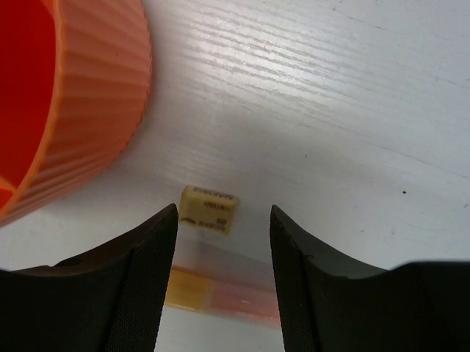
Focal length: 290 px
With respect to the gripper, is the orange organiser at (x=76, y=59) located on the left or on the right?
left

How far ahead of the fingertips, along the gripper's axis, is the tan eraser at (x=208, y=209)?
0.4 inches

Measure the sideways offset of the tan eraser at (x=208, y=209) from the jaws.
left: 0.4 inches

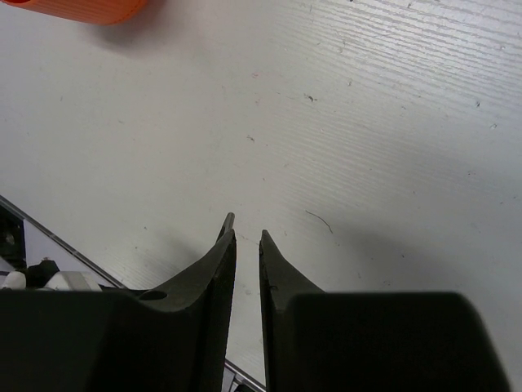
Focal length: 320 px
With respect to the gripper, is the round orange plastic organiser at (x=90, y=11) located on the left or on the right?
left

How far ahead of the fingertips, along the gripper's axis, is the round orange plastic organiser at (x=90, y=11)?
7.6 inches

